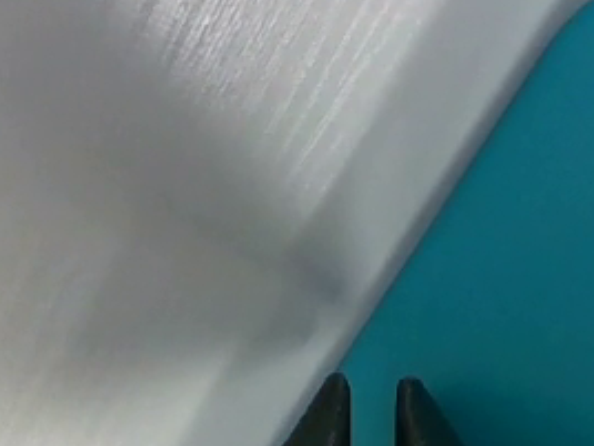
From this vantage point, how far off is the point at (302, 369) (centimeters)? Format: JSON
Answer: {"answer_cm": 16.2}
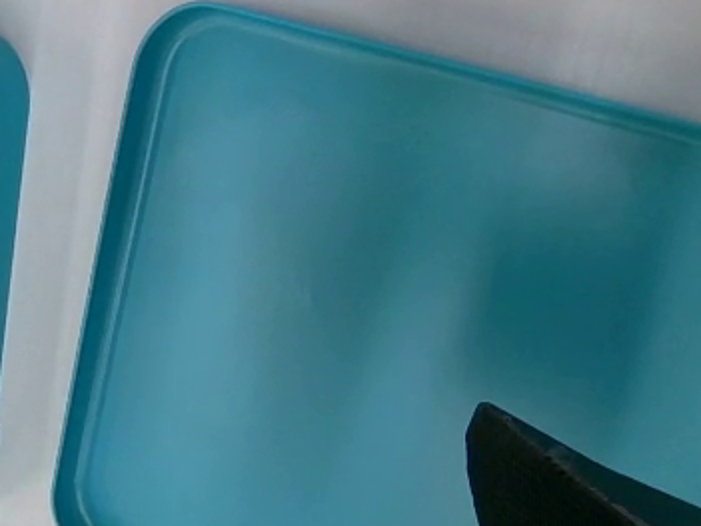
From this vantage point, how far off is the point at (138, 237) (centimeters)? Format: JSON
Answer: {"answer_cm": 23.8}
